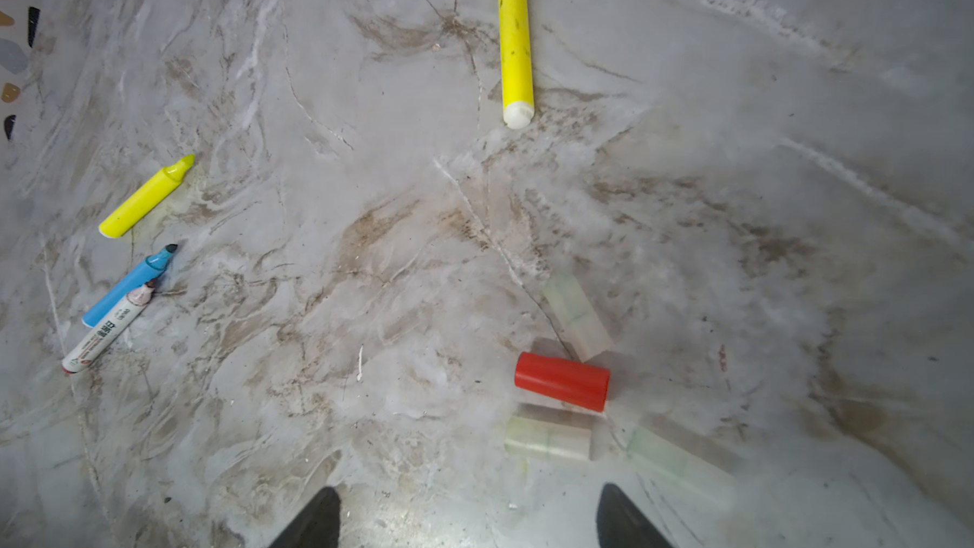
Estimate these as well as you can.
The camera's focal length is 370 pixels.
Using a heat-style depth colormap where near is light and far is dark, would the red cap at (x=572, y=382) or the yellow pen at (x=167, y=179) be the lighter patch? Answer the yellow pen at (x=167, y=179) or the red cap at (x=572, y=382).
the red cap

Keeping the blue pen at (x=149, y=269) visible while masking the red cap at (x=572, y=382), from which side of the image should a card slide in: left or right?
right

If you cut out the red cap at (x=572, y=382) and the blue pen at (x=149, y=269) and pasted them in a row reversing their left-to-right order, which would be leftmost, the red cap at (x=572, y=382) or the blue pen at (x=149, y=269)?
the red cap

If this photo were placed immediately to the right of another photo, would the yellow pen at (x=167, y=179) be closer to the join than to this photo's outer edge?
yes

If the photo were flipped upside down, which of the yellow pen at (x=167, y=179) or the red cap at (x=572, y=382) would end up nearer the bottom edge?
the yellow pen

